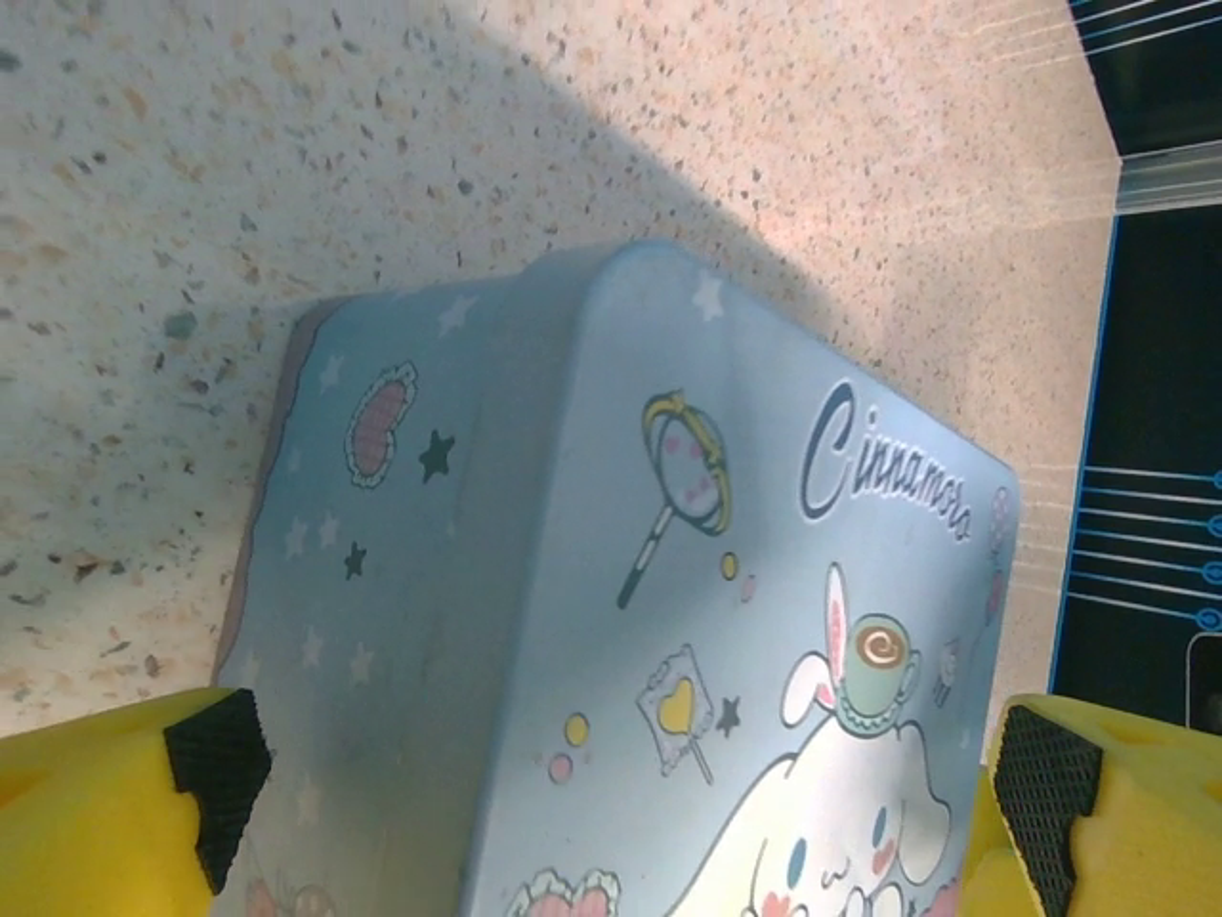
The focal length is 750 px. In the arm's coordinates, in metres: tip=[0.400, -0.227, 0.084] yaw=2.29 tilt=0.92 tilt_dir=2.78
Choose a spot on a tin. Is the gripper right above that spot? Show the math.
Tin: at (631, 574)
Spot straight below the gripper: (620, 730)
Offset right in the image ≈ -0.004 m
Offset up in the image ≈ 0.021 m
Image right, in the arm's axes = (cos(yaw), sin(yaw)) = (cos(2.29), sin(2.29)) = (-0.659, 0.752)
Image up, in the arm's axes = (-sin(yaw), cos(yaw)) = (-0.752, -0.659)
Move = offset right · image right + offset up · image up = -0.004 · (-0.659, 0.752) + 0.021 · (-0.752, -0.659) = (-0.013, -0.017) m
Target = tip + move = (0.400, -0.227) + (-0.013, -0.017) = (0.387, -0.244) m
Distance to move = √((-0.013)² + (-0.017)²) = 0.021 m
Lined up (within 0.02 m)? 0.021 ≥ 0.02, so no
